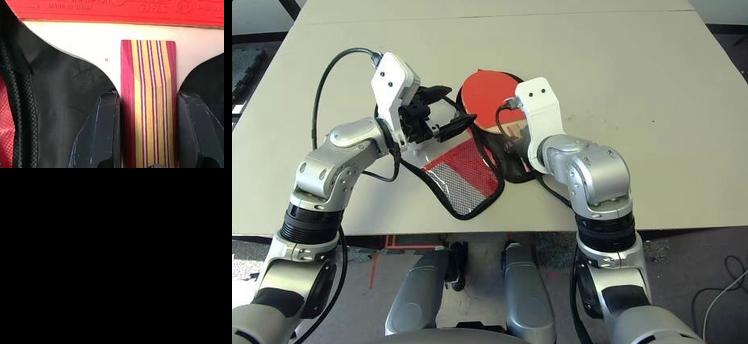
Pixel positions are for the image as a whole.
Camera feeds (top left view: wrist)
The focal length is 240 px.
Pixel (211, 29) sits 4.3 inches from the camera.
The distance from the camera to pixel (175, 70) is 4.2 inches.
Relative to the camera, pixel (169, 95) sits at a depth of 4.1 inches.
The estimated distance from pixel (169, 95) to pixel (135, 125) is 0.8 inches.
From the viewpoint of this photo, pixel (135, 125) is 4.0 inches away.
